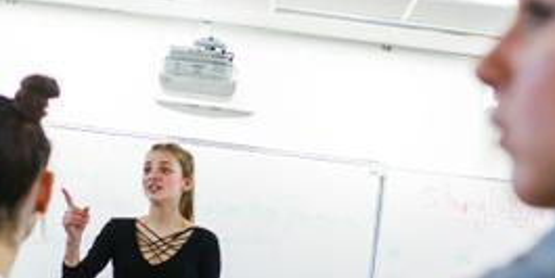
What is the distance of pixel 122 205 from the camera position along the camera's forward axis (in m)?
4.91

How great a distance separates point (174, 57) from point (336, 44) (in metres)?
0.96

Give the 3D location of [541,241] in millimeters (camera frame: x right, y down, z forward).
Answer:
(121, 47, 463)

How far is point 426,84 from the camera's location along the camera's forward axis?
5257 millimetres

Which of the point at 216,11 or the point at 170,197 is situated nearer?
the point at 170,197

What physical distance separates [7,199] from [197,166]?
3.50 m

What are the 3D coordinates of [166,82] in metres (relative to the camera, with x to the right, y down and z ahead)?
(-0.53, -0.27, 4.80)

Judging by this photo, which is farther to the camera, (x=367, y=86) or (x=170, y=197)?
(x=367, y=86)

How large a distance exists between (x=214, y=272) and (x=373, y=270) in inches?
67.3

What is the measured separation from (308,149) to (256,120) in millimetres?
306

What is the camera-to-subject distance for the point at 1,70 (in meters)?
5.16

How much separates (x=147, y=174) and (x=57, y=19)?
197cm

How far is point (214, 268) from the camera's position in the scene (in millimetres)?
3412

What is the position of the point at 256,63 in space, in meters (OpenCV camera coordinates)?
(-0.11, -0.39, 5.23)

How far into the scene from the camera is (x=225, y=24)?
17.3 ft

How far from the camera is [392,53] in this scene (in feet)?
17.4

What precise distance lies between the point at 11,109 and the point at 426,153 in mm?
3803

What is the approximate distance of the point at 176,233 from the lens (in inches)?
135

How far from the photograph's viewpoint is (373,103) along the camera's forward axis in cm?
523

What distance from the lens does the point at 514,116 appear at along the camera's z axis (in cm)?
53
